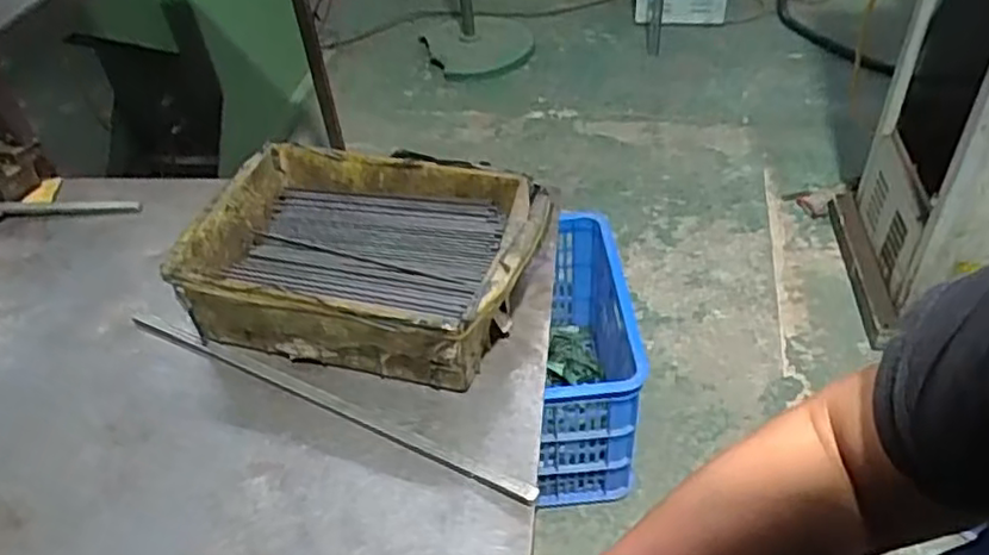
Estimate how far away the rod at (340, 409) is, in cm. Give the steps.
Edge pixels: (135, 315), (537, 499)
Real size ≈ 32.1 cm
Apparent size = √((537 - 135)² + (499 - 315)²) = 442 px
Focal length ≈ 750 px
Distance from the camera = focal length × real size / apparent size = 750 × 32.1 / 442 = 54.5 cm
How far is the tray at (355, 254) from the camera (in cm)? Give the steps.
Edge pixels: (181, 235), (517, 302)
Real size ≈ 27.5 cm
Apparent size = √((517 - 181)² + (302 - 235)²) = 343 px
Distance from the camera = focal length × real size / apparent size = 750 × 27.5 / 343 = 60.1 cm
